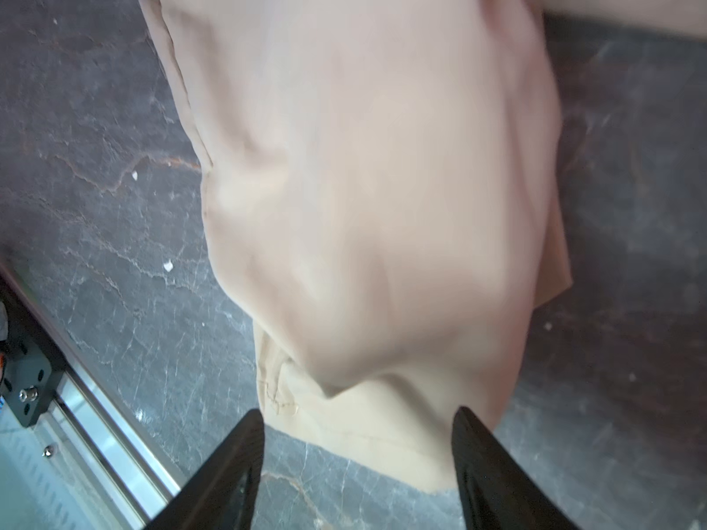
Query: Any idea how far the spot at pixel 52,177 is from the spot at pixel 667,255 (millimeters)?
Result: Measured in 3D, the distance from the spot at pixel 52,177 to the spot at pixel 667,255 is 457 mm.
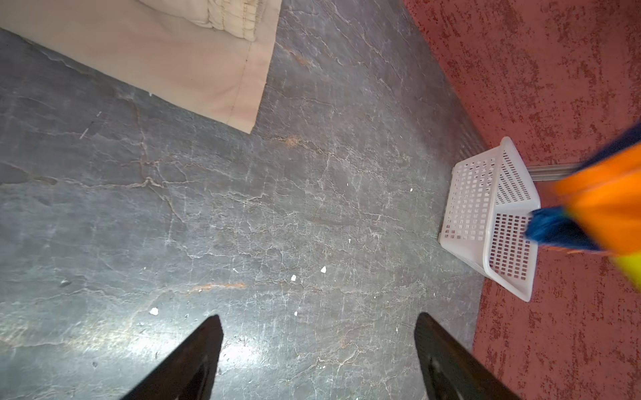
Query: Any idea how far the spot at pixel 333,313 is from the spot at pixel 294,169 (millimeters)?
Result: Measured in 3D, the distance from the spot at pixel 333,313 to the spot at pixel 294,169 is 201 mm.
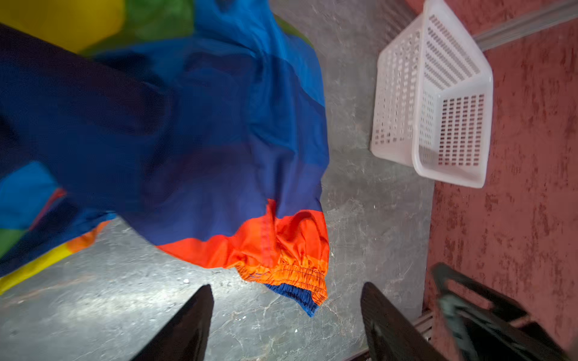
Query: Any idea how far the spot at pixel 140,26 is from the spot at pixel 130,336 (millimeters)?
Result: Measured in 3D, the distance from the spot at pixel 140,26 to the spot at pixel 130,336 is 279 mm.
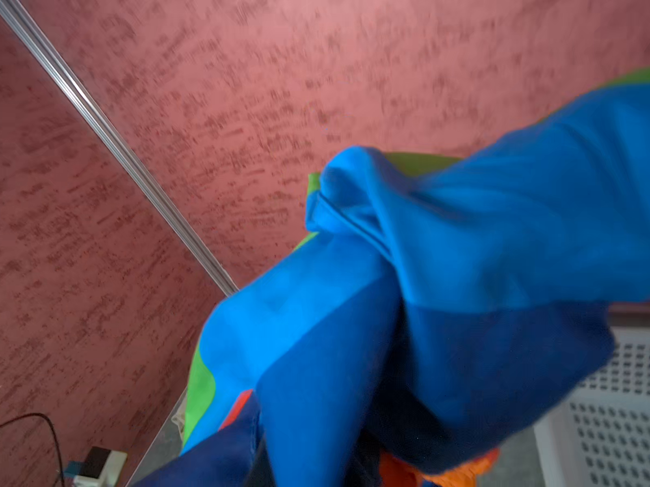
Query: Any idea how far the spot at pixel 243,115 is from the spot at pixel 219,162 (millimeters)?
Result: Measured in 3D, the distance from the spot at pixel 243,115 to the spot at pixel 219,162 is 141 mm.
